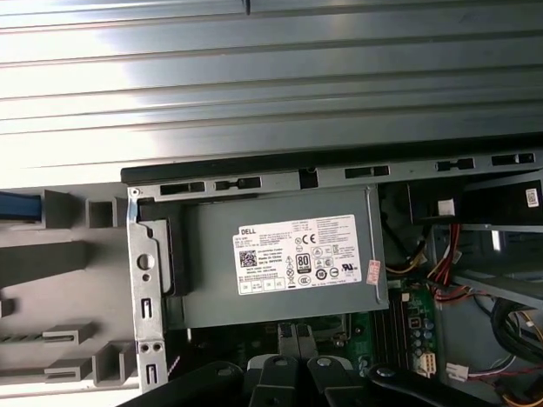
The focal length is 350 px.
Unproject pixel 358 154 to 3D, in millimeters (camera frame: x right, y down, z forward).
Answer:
(53, -30, 209)

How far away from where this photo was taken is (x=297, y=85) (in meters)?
0.381

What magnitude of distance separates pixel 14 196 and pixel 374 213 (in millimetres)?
302

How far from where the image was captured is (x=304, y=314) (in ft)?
0.700

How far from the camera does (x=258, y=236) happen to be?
0.215 metres

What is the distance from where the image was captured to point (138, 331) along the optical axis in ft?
0.645

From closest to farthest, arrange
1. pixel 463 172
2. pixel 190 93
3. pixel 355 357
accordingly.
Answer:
pixel 463 172, pixel 355 357, pixel 190 93

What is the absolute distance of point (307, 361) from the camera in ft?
0.383

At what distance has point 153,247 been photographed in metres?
0.200

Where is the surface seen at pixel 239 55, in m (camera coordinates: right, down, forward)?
(-0.035, -0.165, 0.382)

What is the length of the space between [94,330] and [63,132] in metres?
0.217

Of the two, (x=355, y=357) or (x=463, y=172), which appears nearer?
(x=463, y=172)

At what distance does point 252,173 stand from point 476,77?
0.323m

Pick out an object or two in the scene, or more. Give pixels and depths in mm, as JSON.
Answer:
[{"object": "disk", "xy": [14, 208], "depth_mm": 296}]

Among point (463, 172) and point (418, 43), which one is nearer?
point (463, 172)

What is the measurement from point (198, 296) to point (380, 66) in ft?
1.045

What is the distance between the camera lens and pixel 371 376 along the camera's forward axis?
101 millimetres

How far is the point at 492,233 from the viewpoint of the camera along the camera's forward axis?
36.4cm
